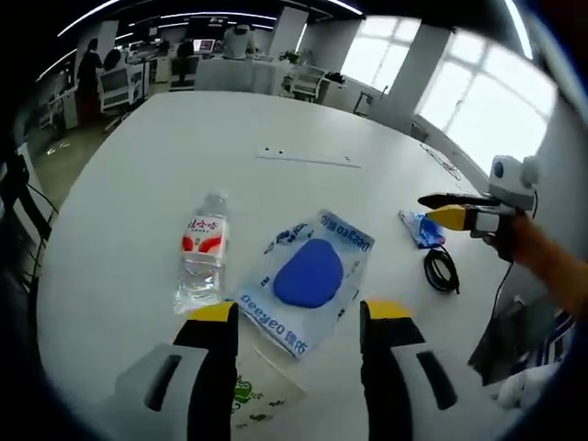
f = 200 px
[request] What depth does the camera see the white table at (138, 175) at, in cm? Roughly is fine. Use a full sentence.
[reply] The range from the camera to the white table at (138, 175) is 26 cm.
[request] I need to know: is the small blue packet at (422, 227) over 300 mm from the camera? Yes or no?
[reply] yes
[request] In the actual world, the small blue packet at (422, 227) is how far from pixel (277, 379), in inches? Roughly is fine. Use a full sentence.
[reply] A straight line from the small blue packet at (422, 227) to pixel (277, 379) would be 16 in long.
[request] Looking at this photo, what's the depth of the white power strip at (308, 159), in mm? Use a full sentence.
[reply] The white power strip at (308, 159) has a depth from the camera of 449 mm.
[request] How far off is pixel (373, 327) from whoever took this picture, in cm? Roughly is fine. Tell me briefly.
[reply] Pixel (373, 327) appears at a camera distance of 8 cm.
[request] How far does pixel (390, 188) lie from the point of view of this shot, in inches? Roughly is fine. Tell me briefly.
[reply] In camera coordinates, pixel (390, 188) has a depth of 19 in.
